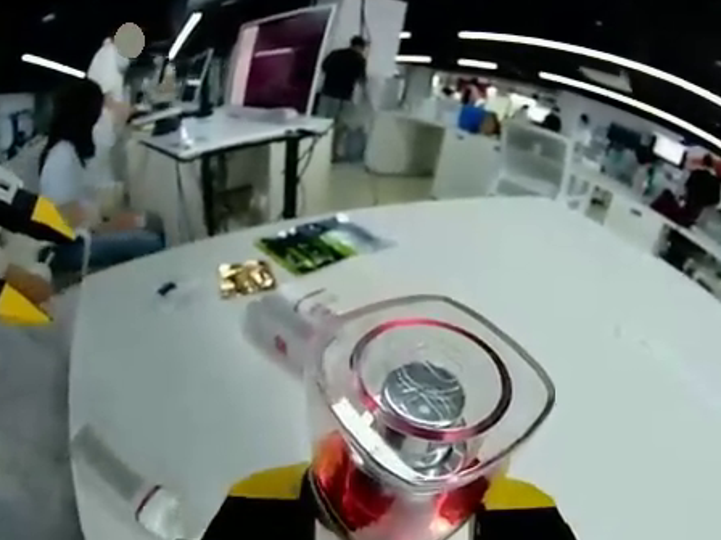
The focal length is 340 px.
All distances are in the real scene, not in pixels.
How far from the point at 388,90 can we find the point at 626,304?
3.947m

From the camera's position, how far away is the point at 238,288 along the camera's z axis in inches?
14.18

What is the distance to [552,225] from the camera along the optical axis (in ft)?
2.289

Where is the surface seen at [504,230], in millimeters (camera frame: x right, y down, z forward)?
(269, -80, 604)

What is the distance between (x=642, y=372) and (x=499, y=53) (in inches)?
218.24

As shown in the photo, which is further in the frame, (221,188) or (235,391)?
(221,188)

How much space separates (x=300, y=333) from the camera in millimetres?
267

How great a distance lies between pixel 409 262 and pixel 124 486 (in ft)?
1.295

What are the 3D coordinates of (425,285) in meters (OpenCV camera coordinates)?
(0.077, 0.018, 0.398)

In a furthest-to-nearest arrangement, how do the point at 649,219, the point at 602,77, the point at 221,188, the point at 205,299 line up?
the point at 602,77, the point at 221,188, the point at 649,219, the point at 205,299

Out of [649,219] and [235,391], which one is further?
[649,219]

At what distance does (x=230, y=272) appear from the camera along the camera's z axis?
15.30 inches

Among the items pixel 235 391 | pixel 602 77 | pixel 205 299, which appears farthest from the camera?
pixel 602 77

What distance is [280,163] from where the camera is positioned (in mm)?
1883

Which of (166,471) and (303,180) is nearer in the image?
(166,471)

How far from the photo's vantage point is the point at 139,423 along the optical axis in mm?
200

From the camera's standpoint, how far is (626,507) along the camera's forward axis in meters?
0.151

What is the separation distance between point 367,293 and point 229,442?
219 millimetres

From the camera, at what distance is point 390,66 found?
12.370 feet

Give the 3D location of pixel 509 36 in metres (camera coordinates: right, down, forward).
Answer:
(2.090, -3.689, 3.950)

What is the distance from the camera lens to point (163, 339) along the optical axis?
0.281 metres

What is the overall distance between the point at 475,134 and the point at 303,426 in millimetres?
2904

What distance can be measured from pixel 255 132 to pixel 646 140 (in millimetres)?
5421
